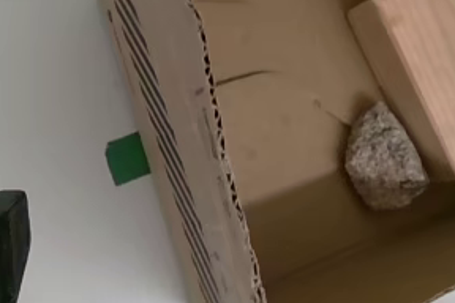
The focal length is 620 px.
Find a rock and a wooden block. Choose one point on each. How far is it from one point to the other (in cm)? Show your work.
Rock: pixel (386, 172), depth ~ 38.2 cm
Wooden block: pixel (417, 35), depth ~ 37.7 cm
Offset across the image ~ 8.6 cm
Depth offset = 38.2 - 37.7 = 0.5 cm
Straight-line distance = sqrt(offset across the image**2 + depth offset**2) = sqrt(8.6**2 + 0.5**2) = 8.6 cm
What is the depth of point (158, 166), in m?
0.337
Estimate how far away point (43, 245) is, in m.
0.343
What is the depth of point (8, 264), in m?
0.096
